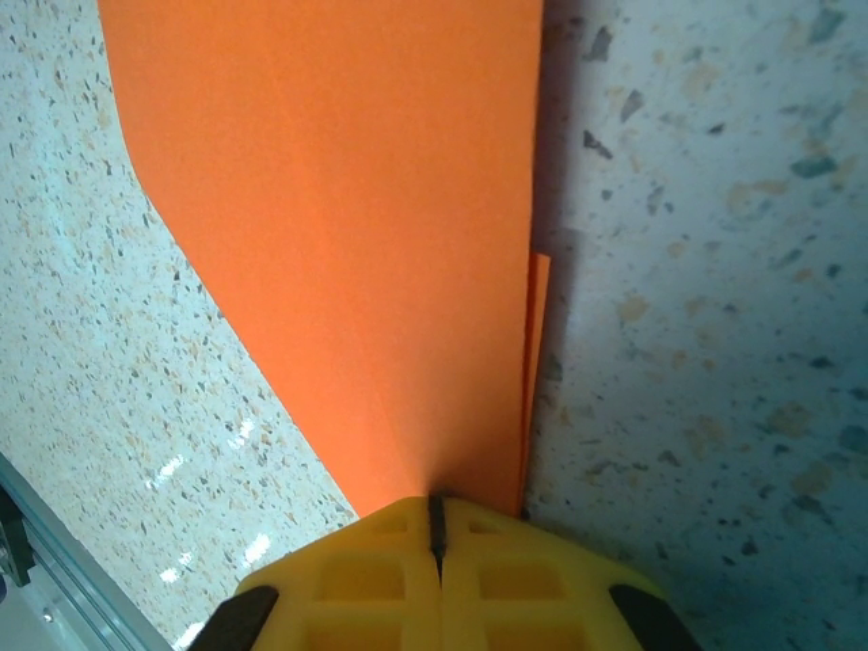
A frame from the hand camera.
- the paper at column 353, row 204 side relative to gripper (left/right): Left
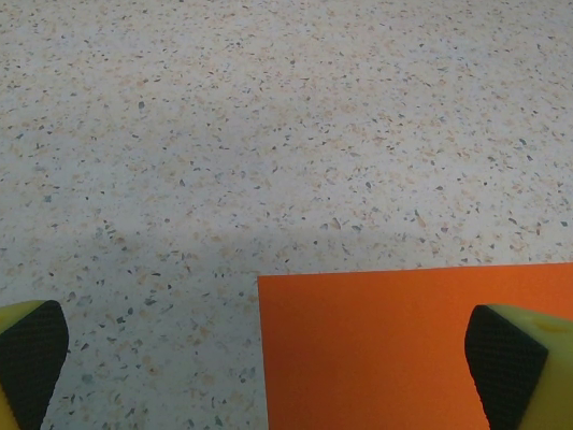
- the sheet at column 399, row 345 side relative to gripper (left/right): Right
